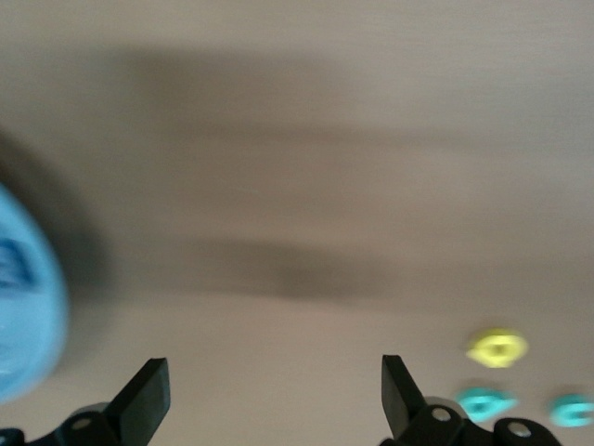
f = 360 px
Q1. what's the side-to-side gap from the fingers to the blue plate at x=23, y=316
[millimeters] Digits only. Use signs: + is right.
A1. -162

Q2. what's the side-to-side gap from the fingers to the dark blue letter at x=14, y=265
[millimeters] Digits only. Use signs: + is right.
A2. -153

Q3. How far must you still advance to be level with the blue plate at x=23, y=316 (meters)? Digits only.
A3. 0.057

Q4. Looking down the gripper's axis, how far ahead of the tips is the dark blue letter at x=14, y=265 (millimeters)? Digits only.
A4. 43

